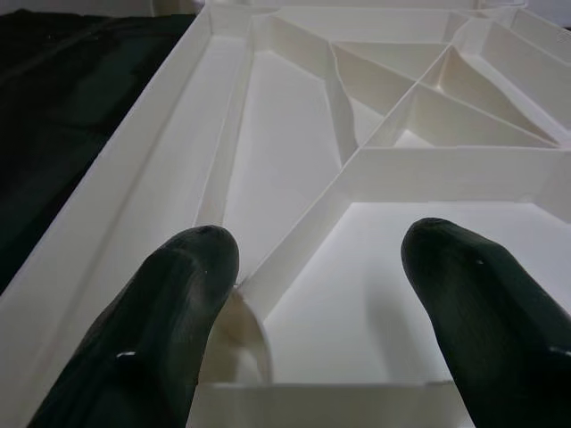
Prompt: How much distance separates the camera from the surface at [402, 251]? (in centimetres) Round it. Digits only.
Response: 10

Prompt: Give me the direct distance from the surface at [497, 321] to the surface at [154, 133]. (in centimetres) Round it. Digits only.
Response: 19

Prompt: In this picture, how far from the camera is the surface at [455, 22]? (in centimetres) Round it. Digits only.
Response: 34

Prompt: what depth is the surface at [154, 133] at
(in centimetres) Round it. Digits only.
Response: 20

